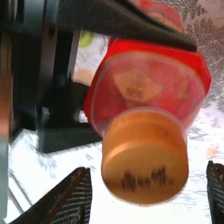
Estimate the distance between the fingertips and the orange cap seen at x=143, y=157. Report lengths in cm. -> 1.9 centimetres
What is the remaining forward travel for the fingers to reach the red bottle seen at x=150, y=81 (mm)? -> 32 millimetres
